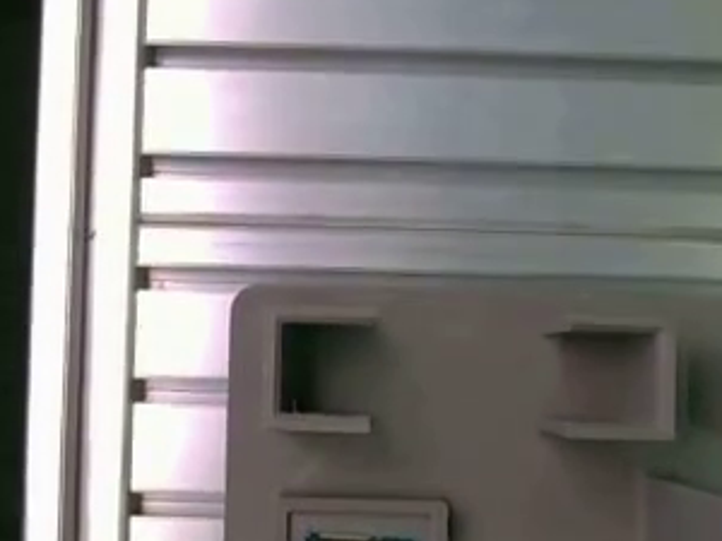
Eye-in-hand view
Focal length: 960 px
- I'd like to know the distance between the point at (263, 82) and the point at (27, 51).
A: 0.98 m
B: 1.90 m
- A
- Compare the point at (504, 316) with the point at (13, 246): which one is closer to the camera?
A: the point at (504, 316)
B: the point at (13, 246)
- A
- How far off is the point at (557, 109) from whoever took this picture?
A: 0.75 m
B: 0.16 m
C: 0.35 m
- C
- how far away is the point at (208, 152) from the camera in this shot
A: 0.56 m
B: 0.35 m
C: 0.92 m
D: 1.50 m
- B
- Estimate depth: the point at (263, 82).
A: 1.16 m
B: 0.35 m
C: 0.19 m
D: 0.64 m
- B
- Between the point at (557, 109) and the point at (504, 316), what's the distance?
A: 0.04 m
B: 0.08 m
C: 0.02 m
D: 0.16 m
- B
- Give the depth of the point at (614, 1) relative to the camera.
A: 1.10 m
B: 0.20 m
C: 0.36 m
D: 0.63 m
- C
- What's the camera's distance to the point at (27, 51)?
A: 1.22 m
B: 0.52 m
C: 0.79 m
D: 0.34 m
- A
